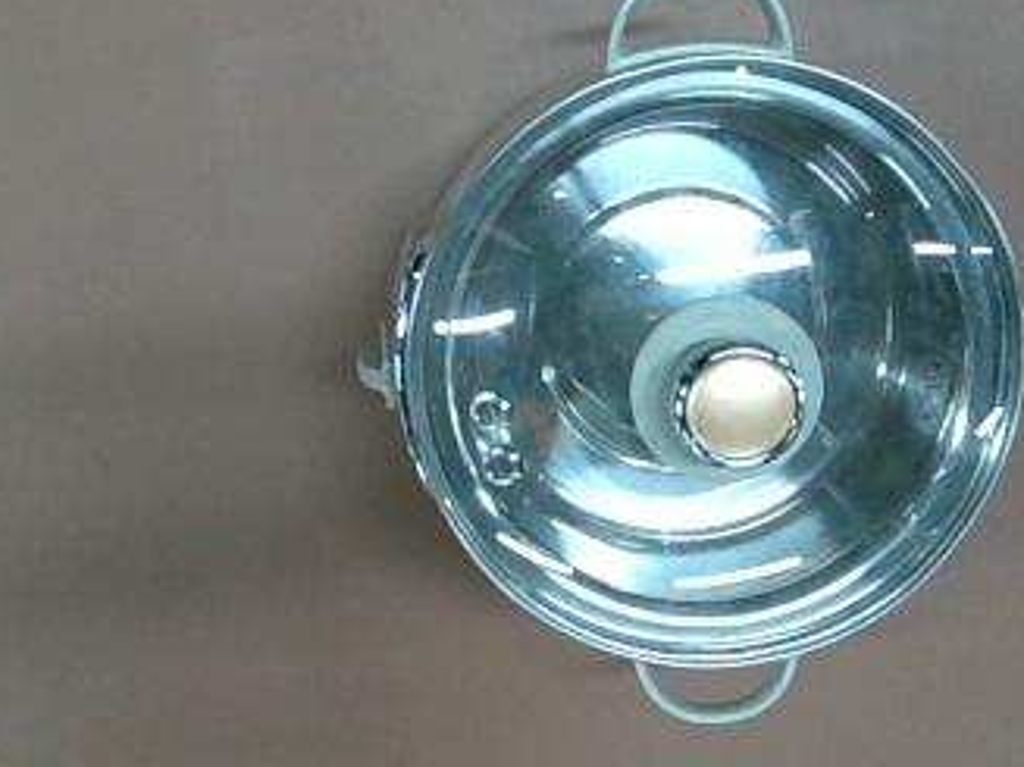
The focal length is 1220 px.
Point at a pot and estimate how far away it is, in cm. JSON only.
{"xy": [712, 402], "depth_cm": 41.8}
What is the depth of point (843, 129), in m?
0.465
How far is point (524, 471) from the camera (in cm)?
48.4
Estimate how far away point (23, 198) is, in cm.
57.8
